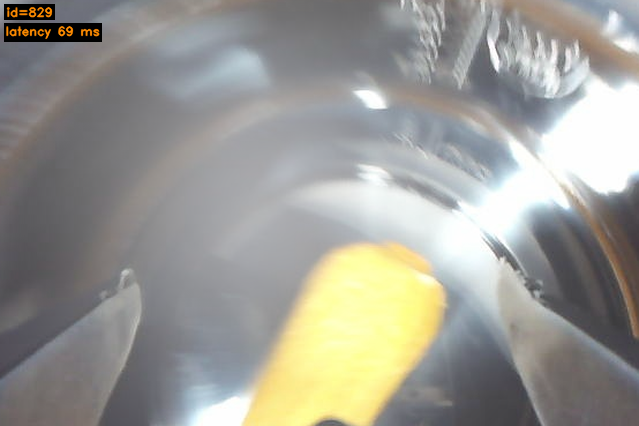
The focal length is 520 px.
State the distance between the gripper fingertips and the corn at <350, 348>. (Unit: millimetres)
25 millimeters
